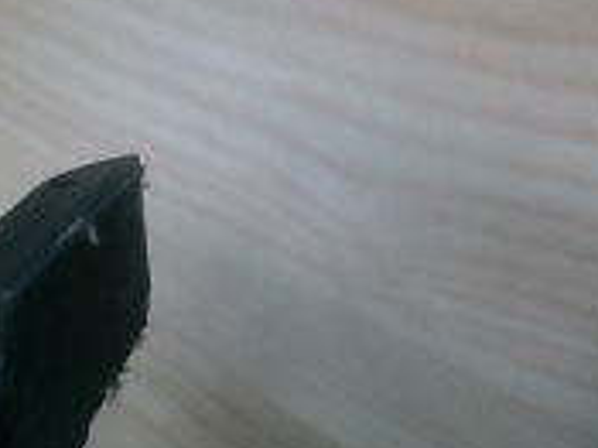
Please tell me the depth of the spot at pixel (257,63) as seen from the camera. 152 mm
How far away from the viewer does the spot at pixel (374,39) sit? 150 mm
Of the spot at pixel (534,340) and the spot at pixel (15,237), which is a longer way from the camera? the spot at pixel (534,340)
